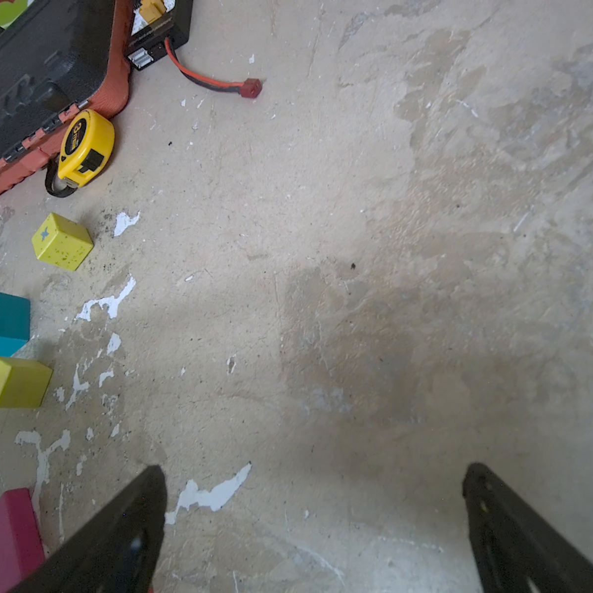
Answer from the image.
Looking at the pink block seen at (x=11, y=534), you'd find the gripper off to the right in this shot.
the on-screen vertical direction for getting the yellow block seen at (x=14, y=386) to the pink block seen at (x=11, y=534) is down
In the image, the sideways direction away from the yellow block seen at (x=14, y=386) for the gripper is right.
